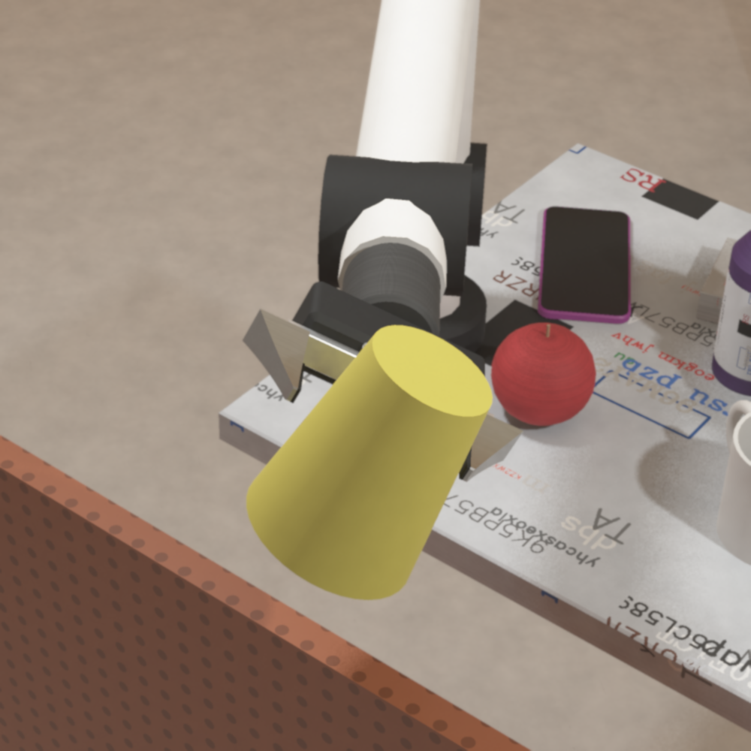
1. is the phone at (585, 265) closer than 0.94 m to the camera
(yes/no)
no
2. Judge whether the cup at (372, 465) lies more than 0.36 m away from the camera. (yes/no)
yes
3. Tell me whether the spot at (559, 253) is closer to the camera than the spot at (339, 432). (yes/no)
no
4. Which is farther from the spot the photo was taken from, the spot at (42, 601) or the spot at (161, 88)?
the spot at (161, 88)
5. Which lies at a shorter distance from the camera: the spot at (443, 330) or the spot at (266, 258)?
the spot at (443, 330)
